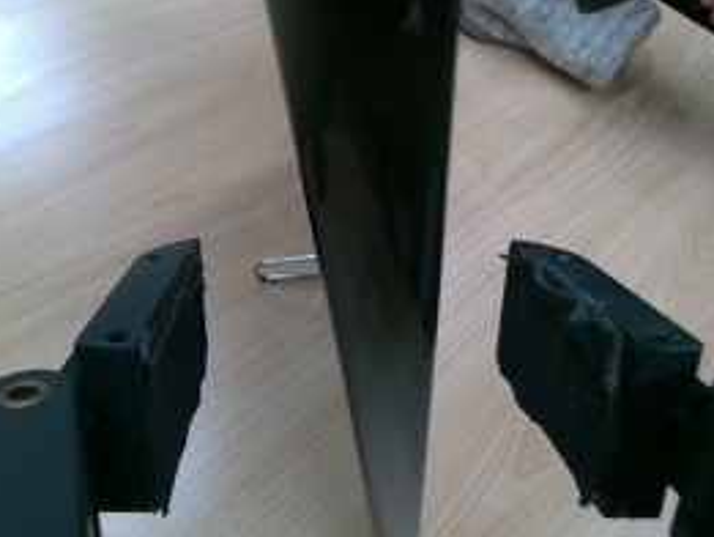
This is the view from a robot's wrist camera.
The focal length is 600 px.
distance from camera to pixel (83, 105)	35 centimeters.
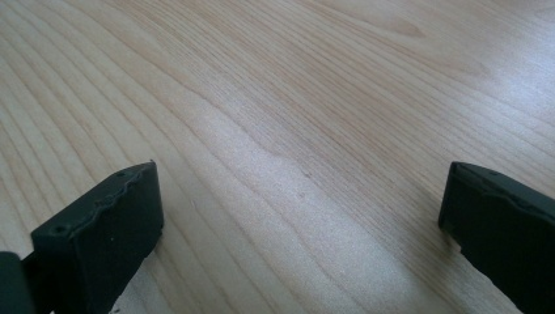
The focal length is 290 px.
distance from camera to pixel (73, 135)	11 centimeters.
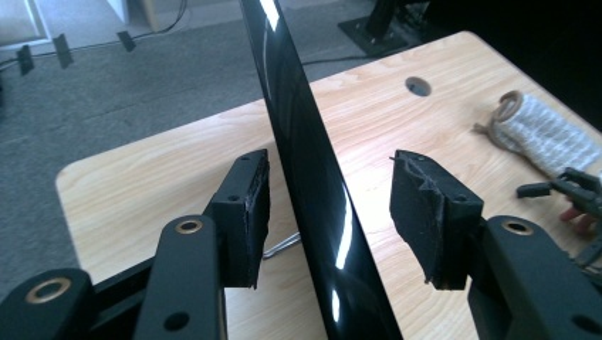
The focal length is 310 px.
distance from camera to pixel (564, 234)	43 centimeters.
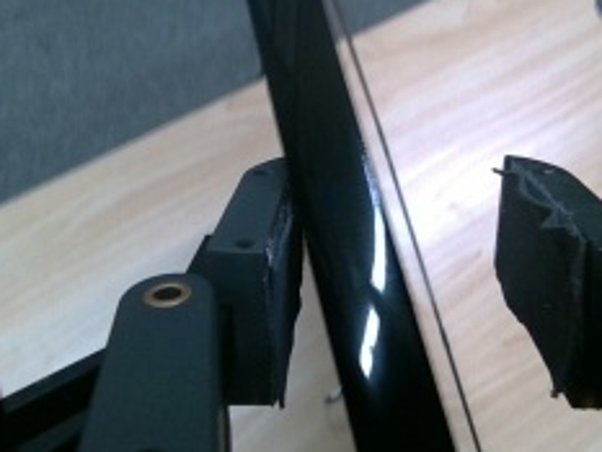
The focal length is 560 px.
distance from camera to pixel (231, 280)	8 centimeters.
